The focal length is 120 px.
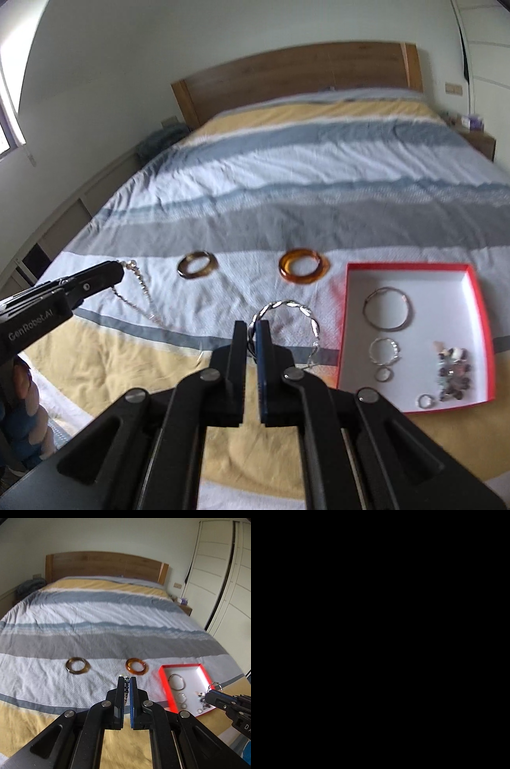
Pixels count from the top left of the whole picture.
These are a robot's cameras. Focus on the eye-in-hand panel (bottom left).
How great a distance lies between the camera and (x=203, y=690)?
14.57 inches

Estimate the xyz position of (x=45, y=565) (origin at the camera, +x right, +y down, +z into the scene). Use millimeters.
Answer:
(-1159, -1157, 1165)

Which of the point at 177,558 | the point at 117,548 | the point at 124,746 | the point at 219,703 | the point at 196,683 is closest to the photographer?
the point at 219,703

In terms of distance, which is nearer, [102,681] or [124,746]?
[124,746]

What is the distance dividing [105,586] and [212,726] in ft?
4.720

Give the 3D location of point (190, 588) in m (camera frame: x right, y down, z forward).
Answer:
(1.146, -0.983, 1.719)

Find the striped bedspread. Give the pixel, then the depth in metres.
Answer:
(95, 626), 0.582 metres

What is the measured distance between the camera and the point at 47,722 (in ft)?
0.672

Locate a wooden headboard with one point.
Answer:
(104, 566)

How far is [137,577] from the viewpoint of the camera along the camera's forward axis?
62.89 inches

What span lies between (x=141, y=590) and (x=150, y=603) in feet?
1.198

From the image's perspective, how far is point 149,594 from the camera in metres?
1.308

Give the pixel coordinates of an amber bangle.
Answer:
(136, 665)

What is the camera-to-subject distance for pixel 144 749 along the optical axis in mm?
200

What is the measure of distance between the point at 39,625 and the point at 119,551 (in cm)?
152.0

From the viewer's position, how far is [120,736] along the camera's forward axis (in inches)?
8.75

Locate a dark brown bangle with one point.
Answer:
(75,665)

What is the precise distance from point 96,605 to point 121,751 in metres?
0.837

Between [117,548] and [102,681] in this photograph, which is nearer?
[102,681]

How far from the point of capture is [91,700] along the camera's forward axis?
0.950 feet

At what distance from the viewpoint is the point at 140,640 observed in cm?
55.1
